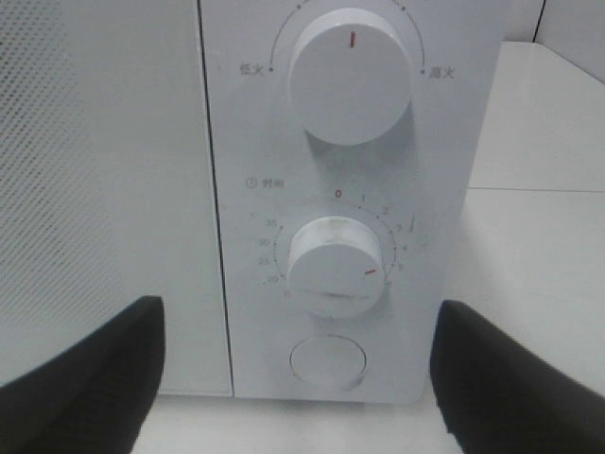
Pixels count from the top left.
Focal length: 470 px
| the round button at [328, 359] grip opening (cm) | 3.6 |
